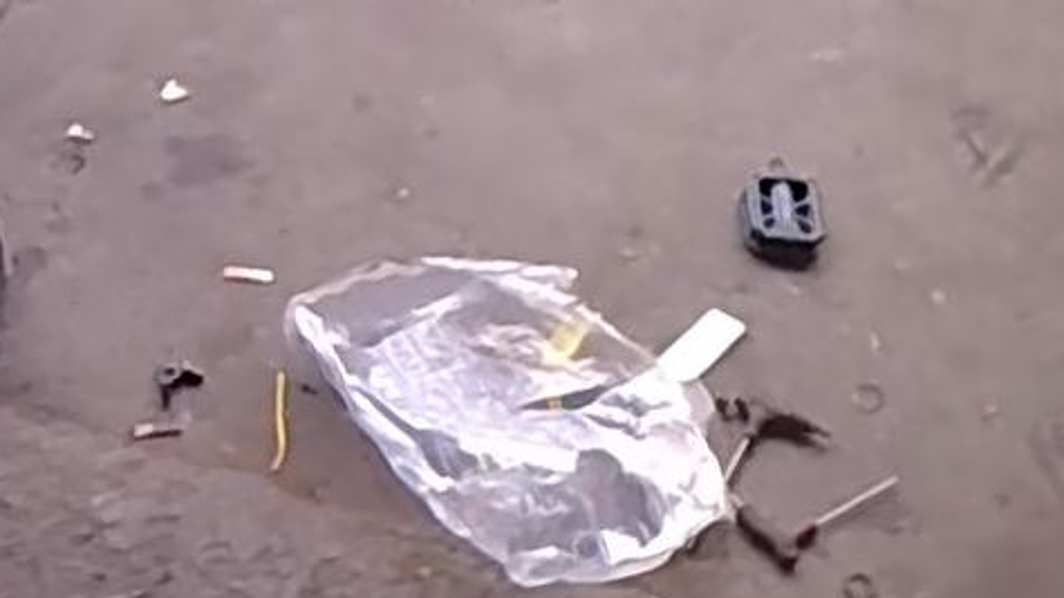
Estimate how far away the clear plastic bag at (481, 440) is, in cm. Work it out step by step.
Edges: (369, 266), (666, 563)
Physical size: about 32.1 cm
Size in the image = sqrt((666 - 369)^2 + (563 - 266)^2) = 420 px
Focal length: about 1400 px
Distance = focal length * physical size / size in the image = 1400 * 32.1 / 420 = 107.0 cm
